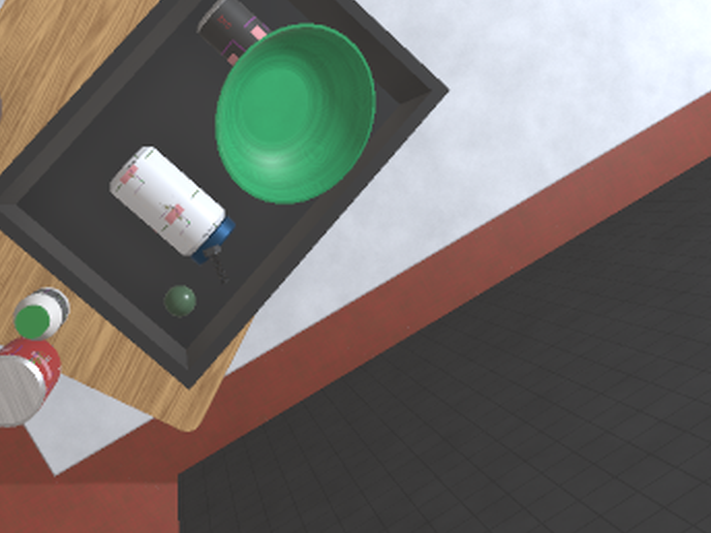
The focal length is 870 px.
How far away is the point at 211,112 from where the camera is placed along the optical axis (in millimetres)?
907

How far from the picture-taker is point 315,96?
87.4 centimetres

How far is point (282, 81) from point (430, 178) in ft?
0.702

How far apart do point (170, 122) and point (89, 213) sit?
0.419 ft

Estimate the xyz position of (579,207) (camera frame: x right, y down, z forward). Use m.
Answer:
(0.477, -0.128, 1.884)

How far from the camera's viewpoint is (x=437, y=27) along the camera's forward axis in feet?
3.134

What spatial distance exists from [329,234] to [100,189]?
250 millimetres

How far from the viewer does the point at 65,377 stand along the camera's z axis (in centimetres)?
89.8

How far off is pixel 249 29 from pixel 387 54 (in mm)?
144

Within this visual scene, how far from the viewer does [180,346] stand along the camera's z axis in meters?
0.913

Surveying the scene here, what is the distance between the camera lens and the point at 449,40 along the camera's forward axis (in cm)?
95.9

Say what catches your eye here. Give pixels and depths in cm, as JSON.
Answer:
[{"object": "bottle", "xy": [40, 315], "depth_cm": 78.8}, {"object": "can", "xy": [15, 383], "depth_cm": 77.1}, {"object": "jar", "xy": [172, 203], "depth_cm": 84.4}, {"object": "bowl", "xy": [294, 114], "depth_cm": 87.0}]

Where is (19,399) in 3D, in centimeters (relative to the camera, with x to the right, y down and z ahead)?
(-30.5, 12.1, 77.3)

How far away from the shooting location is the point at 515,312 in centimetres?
161.8

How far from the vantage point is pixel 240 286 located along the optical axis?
36.49 inches
